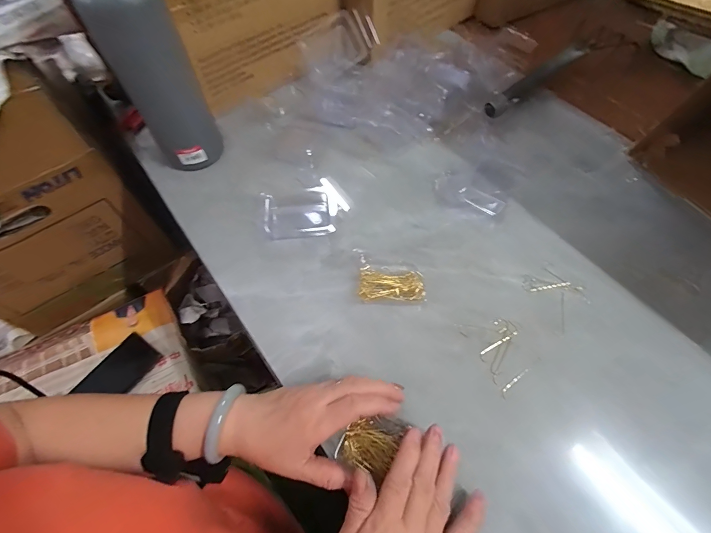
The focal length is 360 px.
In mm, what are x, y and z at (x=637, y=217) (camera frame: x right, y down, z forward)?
(356, -62, 452)

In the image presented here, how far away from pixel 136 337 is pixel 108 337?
0.051 m

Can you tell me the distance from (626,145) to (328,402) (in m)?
0.567

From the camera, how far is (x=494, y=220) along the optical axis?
18.17 inches

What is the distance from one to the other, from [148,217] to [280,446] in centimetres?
58.4

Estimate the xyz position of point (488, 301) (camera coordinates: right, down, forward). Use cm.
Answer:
(15.3, 4.0, 41.0)

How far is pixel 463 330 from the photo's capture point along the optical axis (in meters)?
0.393

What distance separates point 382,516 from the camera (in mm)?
270

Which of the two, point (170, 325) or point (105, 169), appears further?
point (170, 325)

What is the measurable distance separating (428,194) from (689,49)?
0.579 metres

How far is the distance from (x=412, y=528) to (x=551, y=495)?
13.5cm

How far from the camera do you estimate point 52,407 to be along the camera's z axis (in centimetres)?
31.3

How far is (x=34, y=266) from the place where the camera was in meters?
0.627

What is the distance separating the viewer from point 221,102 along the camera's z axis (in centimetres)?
56.0

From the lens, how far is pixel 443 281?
42.4 cm

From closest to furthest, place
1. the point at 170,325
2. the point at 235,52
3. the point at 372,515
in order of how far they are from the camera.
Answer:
the point at 372,515 → the point at 235,52 → the point at 170,325

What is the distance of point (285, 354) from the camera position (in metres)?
0.378

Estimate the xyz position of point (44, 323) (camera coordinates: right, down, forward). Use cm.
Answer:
(-63.7, 11.6, 73.1)

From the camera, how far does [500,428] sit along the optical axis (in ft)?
1.118

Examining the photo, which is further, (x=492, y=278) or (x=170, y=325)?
(x=170, y=325)

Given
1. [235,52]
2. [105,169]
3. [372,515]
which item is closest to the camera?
[372,515]

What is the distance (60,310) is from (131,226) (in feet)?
0.786

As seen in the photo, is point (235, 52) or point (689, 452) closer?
point (689, 452)
